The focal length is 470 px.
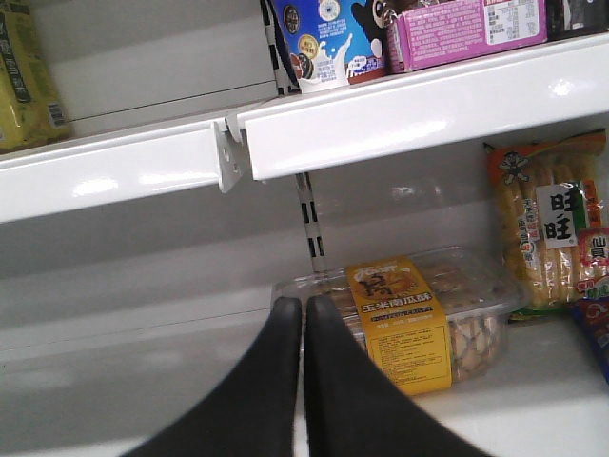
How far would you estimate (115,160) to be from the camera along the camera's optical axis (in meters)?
0.253

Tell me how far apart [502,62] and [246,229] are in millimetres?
471

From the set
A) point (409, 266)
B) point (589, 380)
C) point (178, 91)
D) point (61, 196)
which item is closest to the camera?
point (61, 196)

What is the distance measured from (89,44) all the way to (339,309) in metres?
0.435

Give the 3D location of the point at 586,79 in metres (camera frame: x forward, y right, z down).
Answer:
(0.205, 0.121, -0.058)

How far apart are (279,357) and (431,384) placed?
0.408m

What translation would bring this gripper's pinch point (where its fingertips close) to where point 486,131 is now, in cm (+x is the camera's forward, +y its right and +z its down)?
(8.7, 7.9, -6.6)

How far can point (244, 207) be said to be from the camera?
629 millimetres

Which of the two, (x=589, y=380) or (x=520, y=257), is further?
(x=520, y=257)

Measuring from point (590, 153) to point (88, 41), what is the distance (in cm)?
60.2

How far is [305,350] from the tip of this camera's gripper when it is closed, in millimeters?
18

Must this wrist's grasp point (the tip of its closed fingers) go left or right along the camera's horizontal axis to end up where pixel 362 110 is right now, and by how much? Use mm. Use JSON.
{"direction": "right", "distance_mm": 25}

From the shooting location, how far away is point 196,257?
653 millimetres

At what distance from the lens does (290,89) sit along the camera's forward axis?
1.888 ft

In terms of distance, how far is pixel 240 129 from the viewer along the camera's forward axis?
8.75 inches

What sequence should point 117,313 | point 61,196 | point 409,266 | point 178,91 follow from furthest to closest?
point 117,313
point 178,91
point 409,266
point 61,196

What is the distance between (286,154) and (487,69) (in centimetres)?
9.5

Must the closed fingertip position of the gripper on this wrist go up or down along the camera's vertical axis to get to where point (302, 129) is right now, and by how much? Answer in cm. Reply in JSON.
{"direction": "up", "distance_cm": 6.8}

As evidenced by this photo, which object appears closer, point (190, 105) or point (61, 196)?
point (61, 196)

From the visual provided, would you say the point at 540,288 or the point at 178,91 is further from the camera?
the point at 178,91

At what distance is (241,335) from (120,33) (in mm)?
411

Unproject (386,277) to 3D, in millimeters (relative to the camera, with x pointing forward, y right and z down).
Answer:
(509, 88, 69)

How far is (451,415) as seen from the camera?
0.418 metres

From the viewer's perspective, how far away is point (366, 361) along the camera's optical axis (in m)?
0.087

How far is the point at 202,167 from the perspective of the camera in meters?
0.249

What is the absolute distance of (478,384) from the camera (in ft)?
1.484

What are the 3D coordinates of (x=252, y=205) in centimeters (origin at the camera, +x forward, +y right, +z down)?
(62.8, -7.1, -1.1)
